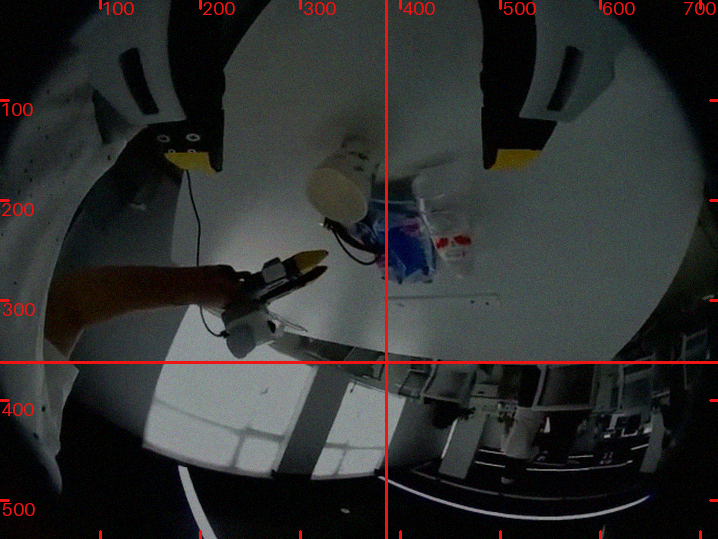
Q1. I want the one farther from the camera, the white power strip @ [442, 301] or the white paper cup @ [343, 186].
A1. The white power strip

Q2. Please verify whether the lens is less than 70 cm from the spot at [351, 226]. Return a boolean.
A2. True

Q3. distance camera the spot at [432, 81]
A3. 15.6 cm

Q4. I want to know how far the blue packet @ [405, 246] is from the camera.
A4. 33.9 cm

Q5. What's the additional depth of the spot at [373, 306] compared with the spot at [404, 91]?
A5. 52.5 cm

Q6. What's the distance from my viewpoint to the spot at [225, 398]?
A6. 205.4 cm

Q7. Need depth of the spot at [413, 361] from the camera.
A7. 284.4 cm

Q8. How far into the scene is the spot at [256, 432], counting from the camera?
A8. 219.9 cm

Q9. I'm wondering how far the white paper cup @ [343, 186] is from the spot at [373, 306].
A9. 52.4 cm

